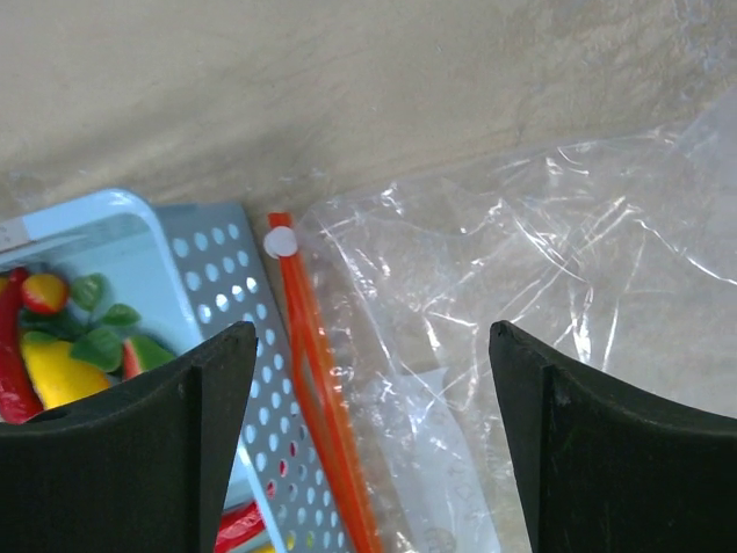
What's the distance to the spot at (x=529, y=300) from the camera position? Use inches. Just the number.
9.0
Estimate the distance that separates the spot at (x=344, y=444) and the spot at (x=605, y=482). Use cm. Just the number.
21.2
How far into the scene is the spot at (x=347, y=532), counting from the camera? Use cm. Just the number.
27.7
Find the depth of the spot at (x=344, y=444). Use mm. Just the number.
269
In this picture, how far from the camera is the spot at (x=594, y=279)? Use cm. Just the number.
22.0
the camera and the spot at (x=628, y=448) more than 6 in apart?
No
